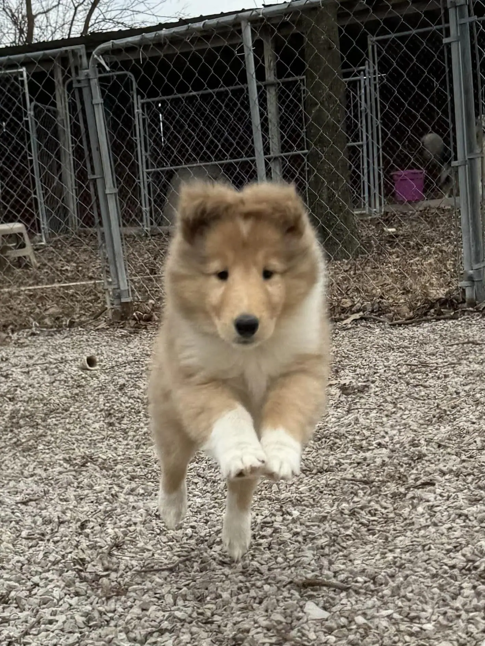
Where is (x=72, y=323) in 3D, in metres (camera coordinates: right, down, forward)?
(-1.52, 0.01, 6.12)

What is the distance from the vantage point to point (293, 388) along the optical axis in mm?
2119

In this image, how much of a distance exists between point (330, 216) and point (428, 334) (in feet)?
6.06

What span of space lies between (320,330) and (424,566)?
84cm

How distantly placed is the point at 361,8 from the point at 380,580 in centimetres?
678

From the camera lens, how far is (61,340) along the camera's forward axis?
5711mm

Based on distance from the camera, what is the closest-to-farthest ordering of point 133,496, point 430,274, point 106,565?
point 106,565 → point 133,496 → point 430,274

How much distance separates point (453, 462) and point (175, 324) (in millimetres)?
1450

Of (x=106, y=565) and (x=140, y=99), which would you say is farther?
(x=140, y=99)

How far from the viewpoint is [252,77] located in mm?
5109

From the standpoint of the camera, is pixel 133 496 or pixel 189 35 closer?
pixel 133 496

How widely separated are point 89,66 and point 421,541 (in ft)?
13.9

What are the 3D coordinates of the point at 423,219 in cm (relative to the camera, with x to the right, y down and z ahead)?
(259, -148, 980)

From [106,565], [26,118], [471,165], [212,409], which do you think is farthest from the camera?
[26,118]

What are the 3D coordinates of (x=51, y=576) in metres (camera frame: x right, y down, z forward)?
(-0.65, 0.87, 2.34)

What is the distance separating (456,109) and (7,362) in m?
3.72

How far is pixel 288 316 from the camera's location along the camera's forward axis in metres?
2.16

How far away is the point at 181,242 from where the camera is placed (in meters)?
2.17

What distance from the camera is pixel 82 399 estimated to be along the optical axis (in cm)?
430

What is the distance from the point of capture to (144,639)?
2004 millimetres

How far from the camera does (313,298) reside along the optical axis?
2.27 meters

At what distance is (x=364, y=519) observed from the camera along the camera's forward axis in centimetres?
261
